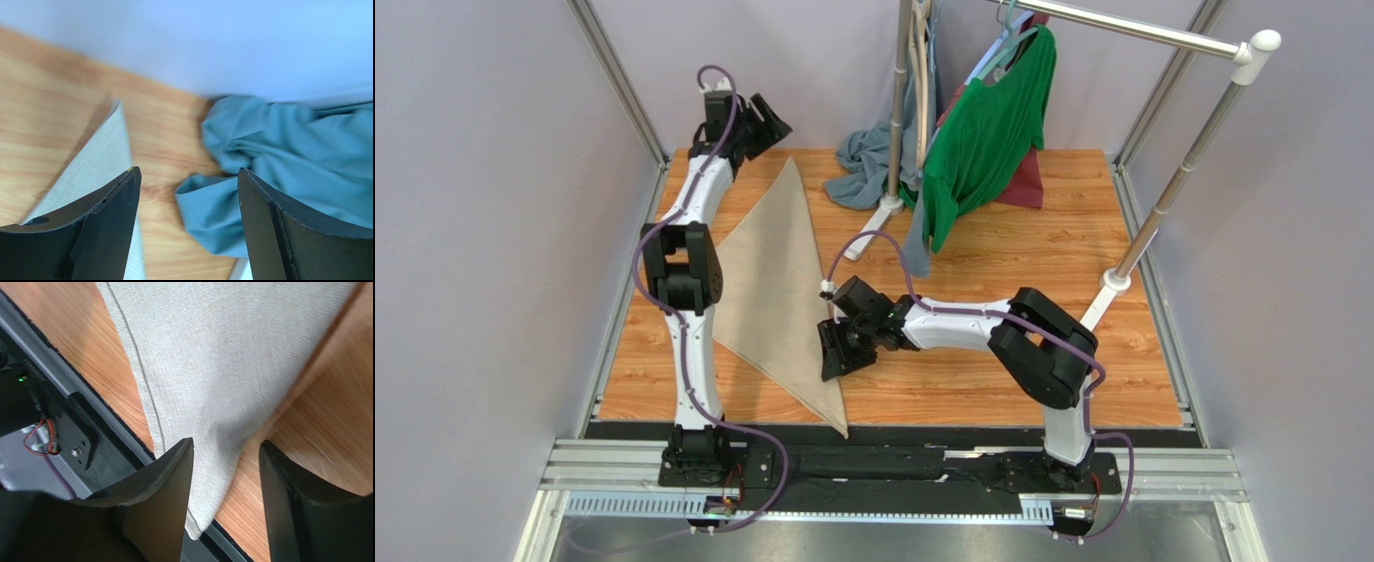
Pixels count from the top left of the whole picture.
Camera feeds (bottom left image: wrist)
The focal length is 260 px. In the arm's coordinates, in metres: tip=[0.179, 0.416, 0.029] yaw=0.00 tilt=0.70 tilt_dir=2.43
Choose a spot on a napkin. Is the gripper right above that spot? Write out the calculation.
Napkin: pixel (232, 347)
Where the gripper would land: (234, 436)
Gap right in the image ≈ -0.002 m
Gap up in the image ≈ 0.052 m
Image right, in the arm's axes = (cos(yaw), sin(yaw)) = (cos(0.00), sin(0.00)) = (1.000, 0.000)
Image up, in the arm's axes = (-sin(yaw), cos(yaw)) = (0.000, 1.000)
Move = gap right × image right + gap up × image up = -0.002 × (1.000, 0.000) + 0.052 × (0.000, 1.000) = (-0.002, 0.052) m
New position = tip + move = (0.179, 0.416) + (-0.002, 0.052) = (0.177, 0.468) m
Length of the move = √((-0.002)² + 0.052²) = 0.052 m
Lined up (within 0.02 m)? 0.052 ≥ 0.02, so no
